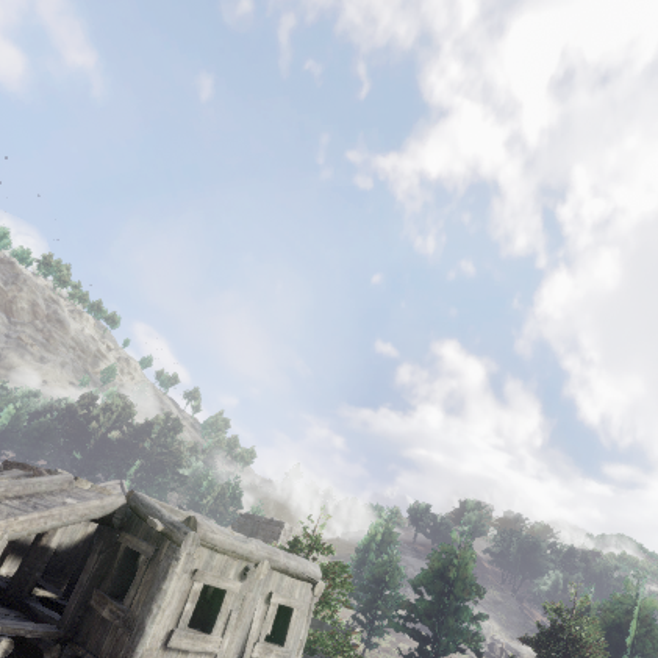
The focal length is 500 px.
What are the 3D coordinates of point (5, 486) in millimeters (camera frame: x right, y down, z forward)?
(-7250, 3739, 11639)

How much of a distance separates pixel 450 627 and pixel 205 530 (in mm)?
21660

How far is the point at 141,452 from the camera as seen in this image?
62.5m

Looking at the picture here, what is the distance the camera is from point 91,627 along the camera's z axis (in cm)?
972

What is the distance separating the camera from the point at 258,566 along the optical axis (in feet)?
36.0

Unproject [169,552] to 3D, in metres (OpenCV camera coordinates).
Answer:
(-3.09, 4.49, 9.61)

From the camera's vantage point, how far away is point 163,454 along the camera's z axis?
210ft

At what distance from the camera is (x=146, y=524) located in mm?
10649

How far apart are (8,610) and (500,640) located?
6555 centimetres

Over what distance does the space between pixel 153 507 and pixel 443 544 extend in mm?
22280

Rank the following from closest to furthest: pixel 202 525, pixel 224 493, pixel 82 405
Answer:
pixel 202 525 < pixel 224 493 < pixel 82 405

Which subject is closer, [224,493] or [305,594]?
[305,594]

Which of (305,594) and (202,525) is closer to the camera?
(202,525)

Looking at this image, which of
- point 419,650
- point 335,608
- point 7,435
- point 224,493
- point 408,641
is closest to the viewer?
point 335,608

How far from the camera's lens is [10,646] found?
887 centimetres

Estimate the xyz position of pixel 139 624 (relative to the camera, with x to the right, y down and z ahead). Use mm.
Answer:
(-3481, 5570, 8941)

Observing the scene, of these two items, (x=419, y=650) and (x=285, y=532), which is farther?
(x=285, y=532)

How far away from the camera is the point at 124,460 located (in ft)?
203

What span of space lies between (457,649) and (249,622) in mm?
21088

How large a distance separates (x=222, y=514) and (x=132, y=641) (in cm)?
6651

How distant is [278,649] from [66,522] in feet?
18.3

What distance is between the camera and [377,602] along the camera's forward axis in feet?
112

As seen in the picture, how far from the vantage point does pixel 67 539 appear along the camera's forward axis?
1686cm
